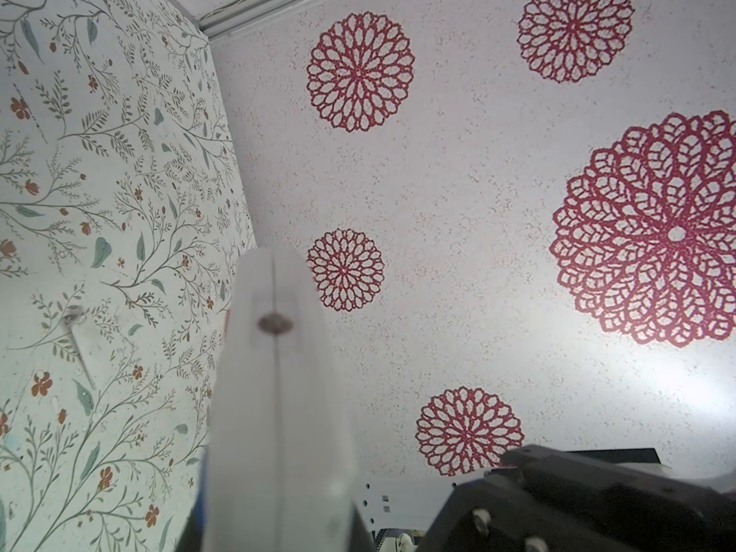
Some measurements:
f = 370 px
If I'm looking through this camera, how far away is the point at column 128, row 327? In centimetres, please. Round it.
32 cm
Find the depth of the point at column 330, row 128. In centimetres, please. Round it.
76 cm
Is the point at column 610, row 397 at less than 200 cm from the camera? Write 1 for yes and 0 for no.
1
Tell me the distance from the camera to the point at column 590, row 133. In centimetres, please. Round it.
77 cm
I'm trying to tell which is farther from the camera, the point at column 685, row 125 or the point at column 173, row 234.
the point at column 685, row 125
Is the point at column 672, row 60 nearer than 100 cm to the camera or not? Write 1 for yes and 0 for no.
1
